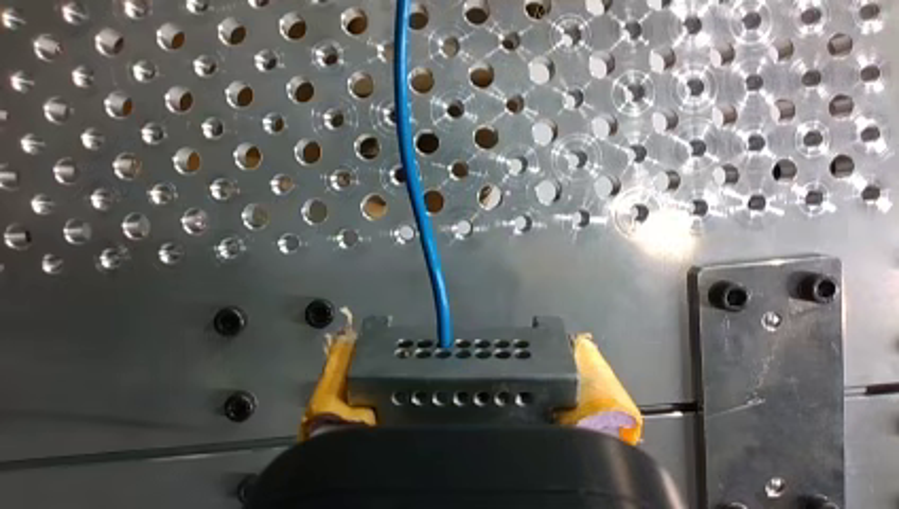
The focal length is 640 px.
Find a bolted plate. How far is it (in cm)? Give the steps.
Position in the image: (768, 372)
Edge pixels: (692, 383), (843, 381)
Apparent span = sqrt((843 - 692)^2 + (383 - 381)^2) = 151 px
Physical span: about 5.1 cm
Distance from the camera = focal length * physical span / apparent span = 640 * 5.1 / 151 = 21.6 cm
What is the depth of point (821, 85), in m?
0.21
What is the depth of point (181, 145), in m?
0.21
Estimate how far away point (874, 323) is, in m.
0.23
